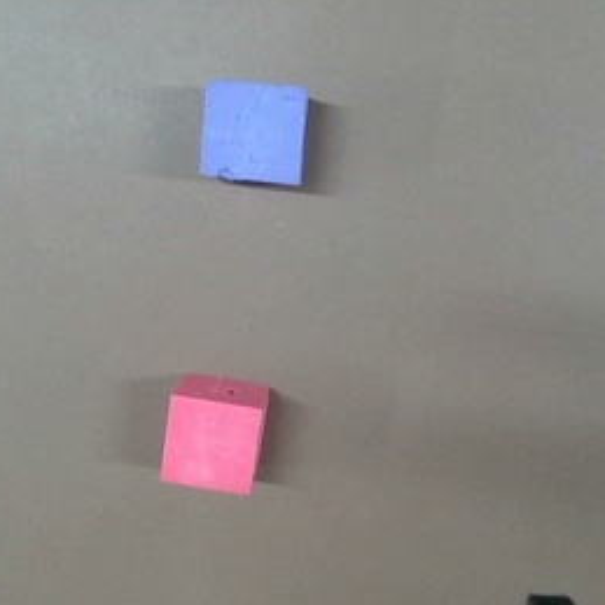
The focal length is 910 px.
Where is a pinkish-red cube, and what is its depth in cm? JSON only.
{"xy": [211, 437], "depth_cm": 58.0}
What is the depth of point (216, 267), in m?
0.62
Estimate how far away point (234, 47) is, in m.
0.60
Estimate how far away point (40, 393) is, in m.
0.64
